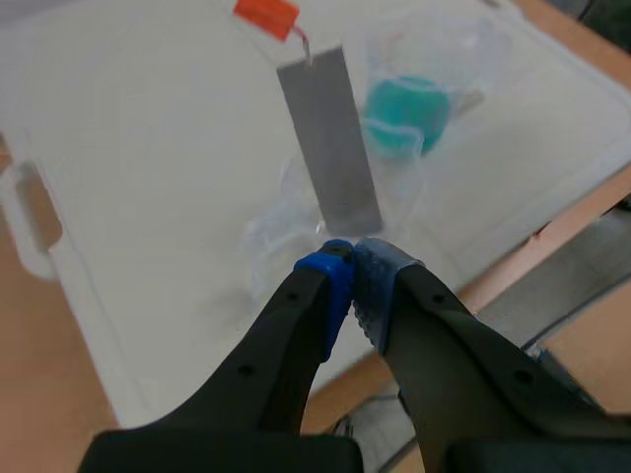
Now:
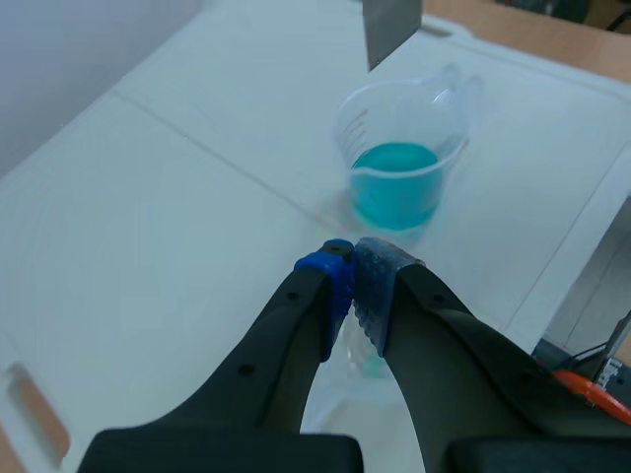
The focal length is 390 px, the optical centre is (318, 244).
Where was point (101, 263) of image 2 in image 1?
[124, 104]
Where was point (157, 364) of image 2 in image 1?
[152, 197]
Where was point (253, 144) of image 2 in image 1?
[292, 46]
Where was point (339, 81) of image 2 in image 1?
[387, 16]
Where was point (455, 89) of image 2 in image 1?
[485, 38]
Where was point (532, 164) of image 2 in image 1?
[530, 134]
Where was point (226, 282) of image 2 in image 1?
[232, 150]
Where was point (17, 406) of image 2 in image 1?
[19, 198]
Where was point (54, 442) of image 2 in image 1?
[45, 235]
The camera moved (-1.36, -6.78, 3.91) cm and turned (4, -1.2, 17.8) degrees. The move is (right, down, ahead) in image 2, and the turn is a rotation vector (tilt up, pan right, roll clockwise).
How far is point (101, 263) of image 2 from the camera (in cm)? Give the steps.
Same point in image 1: (124, 104)
Lens distortion: small
With the camera's turn undone = (124, 104) rotated by (-4, 1.2, -17.8) degrees = (109, 197)
Disparity in y = 197 - 263 = -66 px
Pixels from centre = 197 - 244 = -47 px
Depth = (focal length * move down - pixels from centre * move ahead) / disparity = (390 * (-6.78) - (-47) * 3.91) / (-66) = (-2644.2 - (-183.77)) / (-66) = -2460.43 / (-66) = 37.3 cm
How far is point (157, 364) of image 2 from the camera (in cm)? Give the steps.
Same point in image 1: (152, 197)
Lens distortion: small
With the camera's turn undone = (152, 197) rotated by (-4, 1.2, -17.8) degrees = (160, 275)
Disparity in y = 275 - 364 = -89 px
Pixels from centre = 275 - 244 = 31 px
Depth = (focal length * move down - pixels from centre * move ahead) / disparity = (390 * (-6.78) - 31 * 3.91) / (-89) = (-2644.2 - 121.21) / (-89) = -2765.41 / (-89) = 31.1 cm
